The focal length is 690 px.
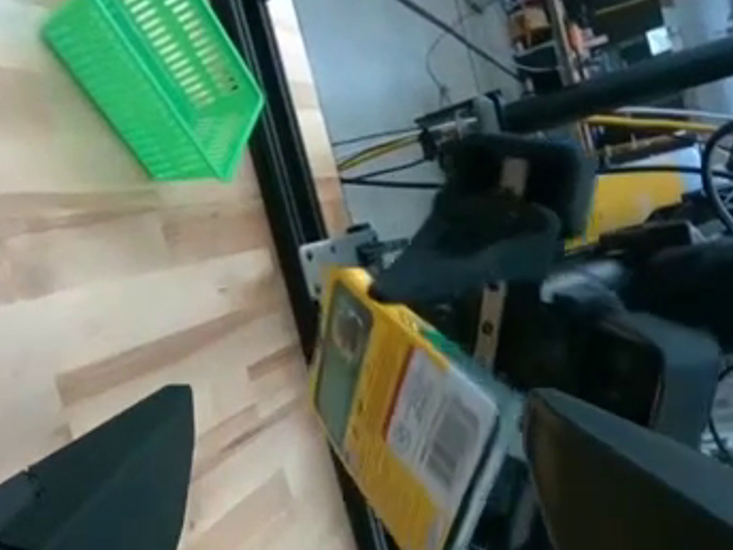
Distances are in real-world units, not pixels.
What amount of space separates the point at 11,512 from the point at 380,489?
0.636 feet

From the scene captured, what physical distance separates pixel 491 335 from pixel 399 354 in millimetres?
86

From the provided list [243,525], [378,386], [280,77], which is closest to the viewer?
[378,386]

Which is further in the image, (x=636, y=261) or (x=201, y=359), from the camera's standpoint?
(x=201, y=359)

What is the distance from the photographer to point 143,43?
1.613 ft

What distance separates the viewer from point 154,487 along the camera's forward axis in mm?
84

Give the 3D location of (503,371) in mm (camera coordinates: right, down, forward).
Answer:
(61, 44, 315)

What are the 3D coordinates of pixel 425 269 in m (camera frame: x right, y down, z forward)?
(0.022, -0.002, 0.267)

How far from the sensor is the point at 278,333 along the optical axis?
59.1 cm

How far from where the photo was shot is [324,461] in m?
0.610

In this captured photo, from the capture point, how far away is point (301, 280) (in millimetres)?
620

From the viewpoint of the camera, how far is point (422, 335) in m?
0.233

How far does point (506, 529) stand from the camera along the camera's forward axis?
0.313 m

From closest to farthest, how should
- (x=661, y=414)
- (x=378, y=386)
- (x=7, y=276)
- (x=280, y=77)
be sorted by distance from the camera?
(x=378, y=386), (x=661, y=414), (x=7, y=276), (x=280, y=77)

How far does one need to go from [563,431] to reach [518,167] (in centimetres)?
21.4

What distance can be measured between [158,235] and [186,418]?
394 millimetres

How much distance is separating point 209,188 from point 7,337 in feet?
0.777

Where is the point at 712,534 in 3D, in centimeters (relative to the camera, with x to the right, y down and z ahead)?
(3.3, 2.5, 6.8)

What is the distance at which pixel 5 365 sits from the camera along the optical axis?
33.3cm

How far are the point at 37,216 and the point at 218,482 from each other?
0.217 metres

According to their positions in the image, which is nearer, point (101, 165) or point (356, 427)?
point (356, 427)

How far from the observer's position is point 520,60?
16.406ft

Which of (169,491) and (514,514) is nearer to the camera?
(169,491)
